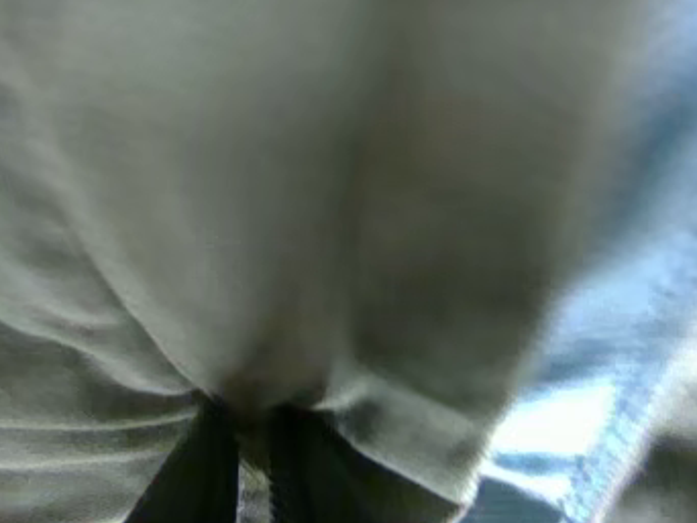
Input: For the khaki fabric at (117, 139), give the up-or-down offset from the gripper's boresight in the wrist image. A rough figure will do.
Output: 4 centimeters up.
Input: which way to nudge the arm for the khaki fabric at (117, 139), left or right
Output: Left.
